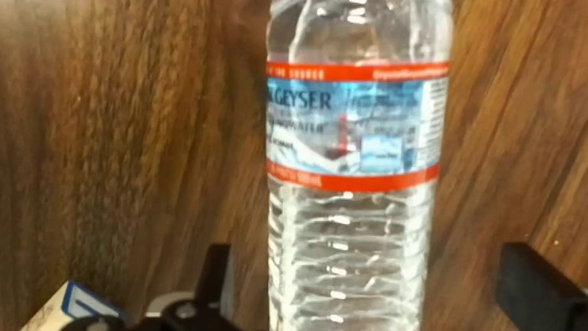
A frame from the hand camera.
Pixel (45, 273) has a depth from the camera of 19.6 cm.
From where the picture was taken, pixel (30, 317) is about 19.8 cm away.
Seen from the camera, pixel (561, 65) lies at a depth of 25.0 cm.
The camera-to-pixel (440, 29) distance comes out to 15.7 cm.
